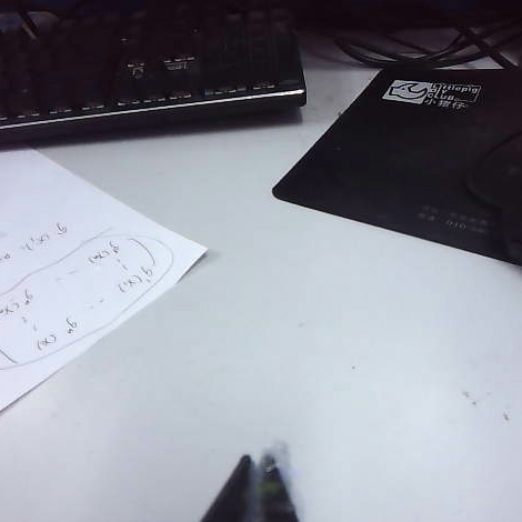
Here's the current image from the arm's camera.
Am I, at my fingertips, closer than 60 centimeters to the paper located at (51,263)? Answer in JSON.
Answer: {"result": true}
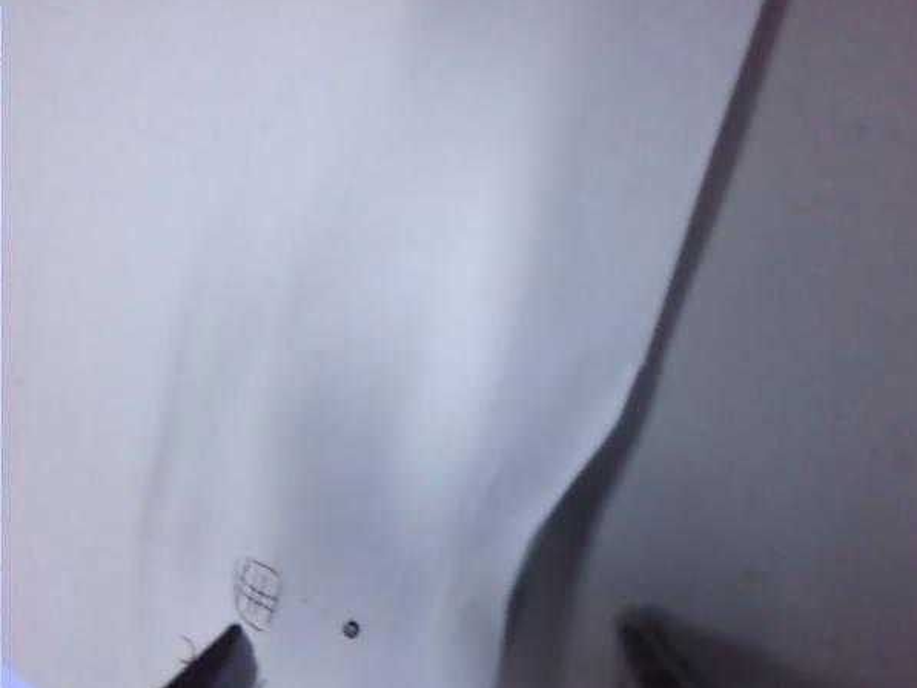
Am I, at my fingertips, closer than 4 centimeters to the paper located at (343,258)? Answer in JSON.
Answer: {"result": false}
